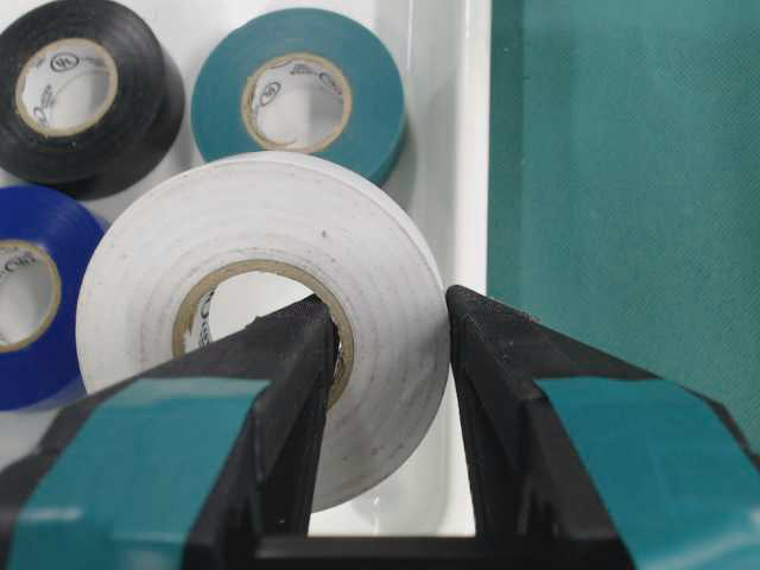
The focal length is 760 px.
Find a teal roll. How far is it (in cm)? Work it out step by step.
Position in the image: (339, 54)
Edges: (199, 76), (403, 104)
Apparent size = sqrt((403 - 199)**2 + (104 - 76)**2) = 206 px
True size ~ 7.1 cm
Distance = focal length * true size / apparent size = 760 * 7.1 / 206 = 26.2 cm
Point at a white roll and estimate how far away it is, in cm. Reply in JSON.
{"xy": [291, 214], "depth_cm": 13.5}
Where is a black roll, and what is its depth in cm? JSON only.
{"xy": [101, 159], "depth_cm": 25.6}
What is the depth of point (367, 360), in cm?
14.2
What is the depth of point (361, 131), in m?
0.247
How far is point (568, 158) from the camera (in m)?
0.260
